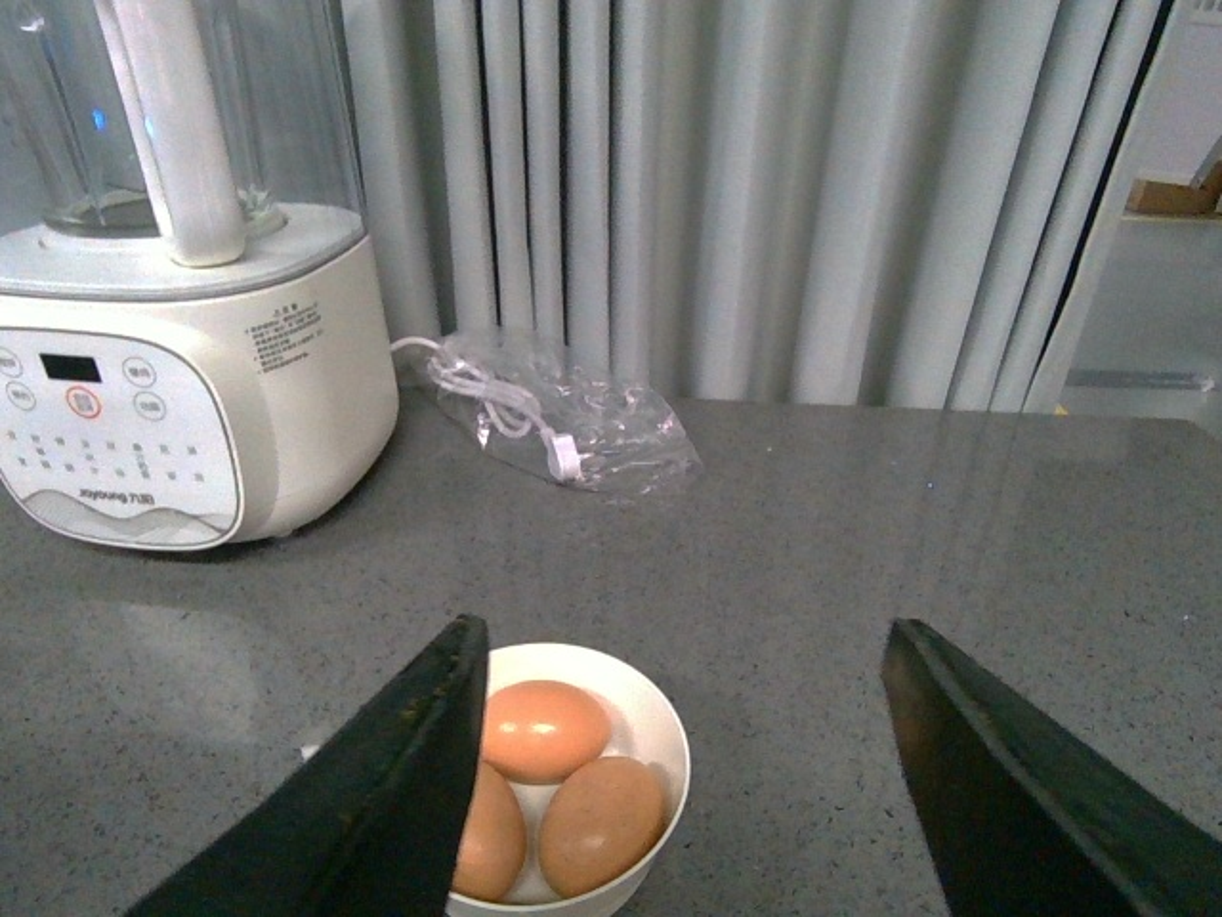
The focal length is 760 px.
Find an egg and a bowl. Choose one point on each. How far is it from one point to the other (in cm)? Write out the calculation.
Egg: at (545, 726), depth ≈ 30.5 cm
Bowl: at (646, 730), depth ≈ 31.4 cm
Offset across the image ≈ 4.1 cm
Depth offset = 31.4 − 30.5 = 0.9 cm
Straight-line distance = √(offset across the image² + depth offset²) = √(4.1² + 0.9²) = 4.2 cm
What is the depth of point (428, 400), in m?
0.652
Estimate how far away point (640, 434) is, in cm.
54.0
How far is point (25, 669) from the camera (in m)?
0.382
